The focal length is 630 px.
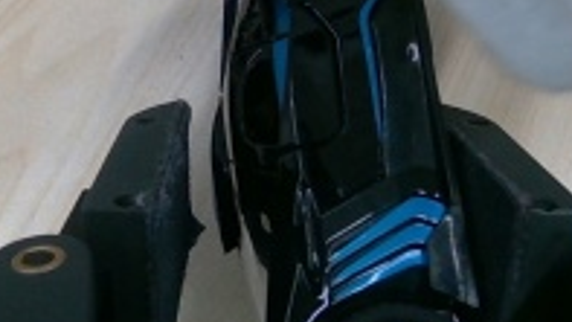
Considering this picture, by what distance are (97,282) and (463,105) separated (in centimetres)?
11.7

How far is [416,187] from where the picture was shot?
82 mm

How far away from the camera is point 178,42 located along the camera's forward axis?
0.562 feet

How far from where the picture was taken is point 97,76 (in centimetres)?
16.7

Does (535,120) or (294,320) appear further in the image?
(535,120)

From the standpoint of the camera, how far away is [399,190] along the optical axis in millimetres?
82

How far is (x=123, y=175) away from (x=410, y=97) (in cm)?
3.9

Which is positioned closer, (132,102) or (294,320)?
(294,320)

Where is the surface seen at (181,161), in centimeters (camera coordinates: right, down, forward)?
(-1.6, 0.0, 9.3)

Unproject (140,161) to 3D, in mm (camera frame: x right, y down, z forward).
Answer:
(-19, 0, 82)

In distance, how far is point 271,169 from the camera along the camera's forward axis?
0.09 m

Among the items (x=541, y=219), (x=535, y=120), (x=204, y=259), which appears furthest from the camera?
(x=535, y=120)

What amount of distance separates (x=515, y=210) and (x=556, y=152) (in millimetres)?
92

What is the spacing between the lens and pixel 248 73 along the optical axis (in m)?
0.09

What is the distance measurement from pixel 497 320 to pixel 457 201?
1.5 centimetres

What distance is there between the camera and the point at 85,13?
176 millimetres

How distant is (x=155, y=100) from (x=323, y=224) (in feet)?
0.31

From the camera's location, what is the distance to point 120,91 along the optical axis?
16.5 centimetres

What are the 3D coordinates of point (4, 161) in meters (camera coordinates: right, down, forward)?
(-0.071, 0.000, 0.156)

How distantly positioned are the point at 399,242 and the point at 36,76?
0.12 metres

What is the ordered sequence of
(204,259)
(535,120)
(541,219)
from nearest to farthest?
(541,219), (204,259), (535,120)

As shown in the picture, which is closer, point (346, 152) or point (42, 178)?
point (346, 152)

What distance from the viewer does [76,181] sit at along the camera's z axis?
153 millimetres
